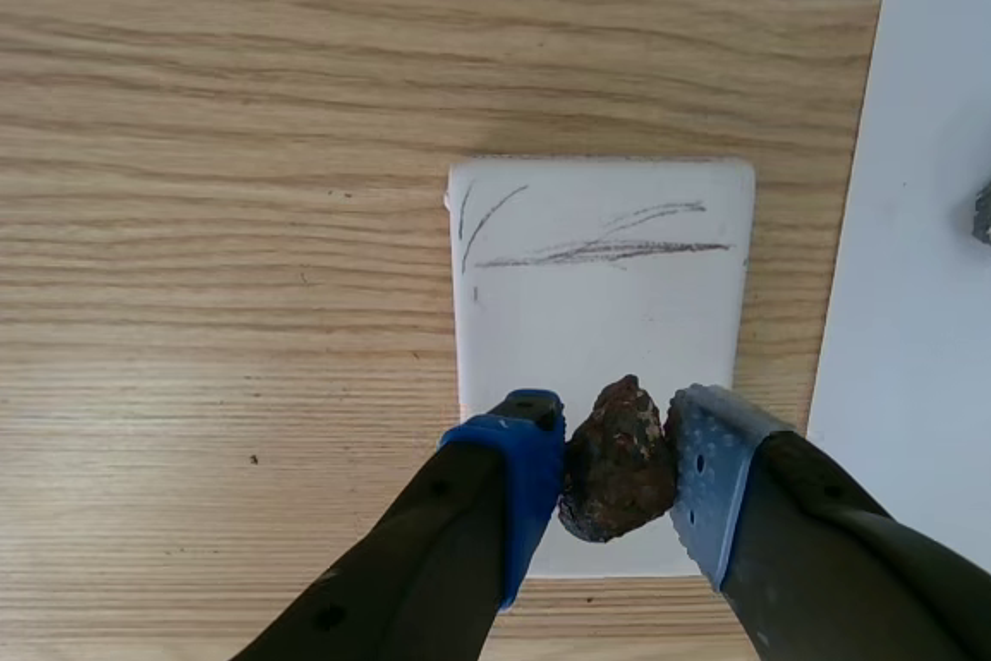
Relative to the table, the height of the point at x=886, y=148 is 0.000 metres.
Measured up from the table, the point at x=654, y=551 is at 0.015 metres.
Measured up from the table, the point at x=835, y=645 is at 0.087 metres.
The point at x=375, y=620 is 0.097 metres above the table.
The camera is 0.156 metres above the table.
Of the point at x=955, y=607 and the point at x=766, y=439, the point at x=955, y=607 is higher.
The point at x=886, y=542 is 0.087 metres above the table.
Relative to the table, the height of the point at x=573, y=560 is 0.015 metres.
